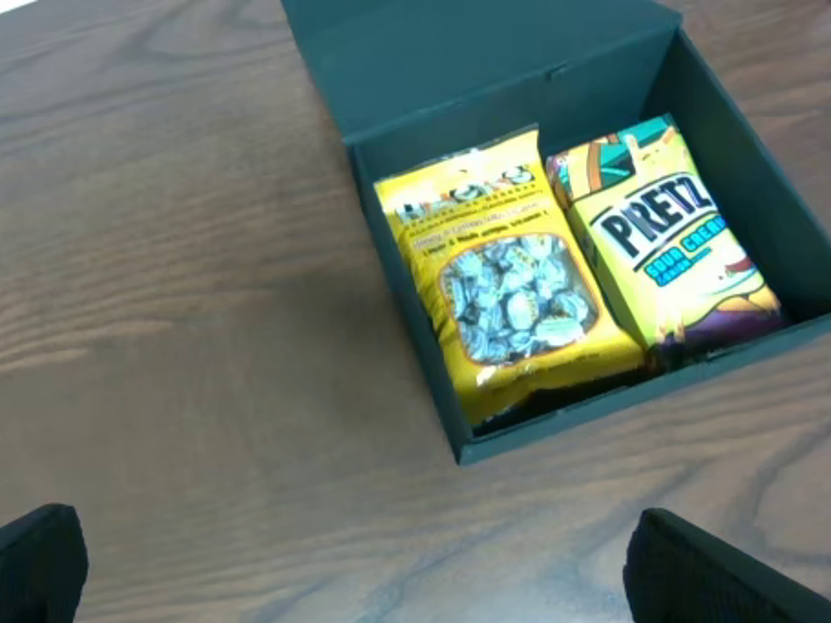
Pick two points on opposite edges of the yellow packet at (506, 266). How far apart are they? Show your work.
True span ≈ 15.8 cm
Edges: (460, 152), (555, 387)
Span in pixels = √((555 − 460)² + (387 − 152)²) = 253 px
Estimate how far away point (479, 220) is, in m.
0.362
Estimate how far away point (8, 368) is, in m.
0.414
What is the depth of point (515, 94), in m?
0.343
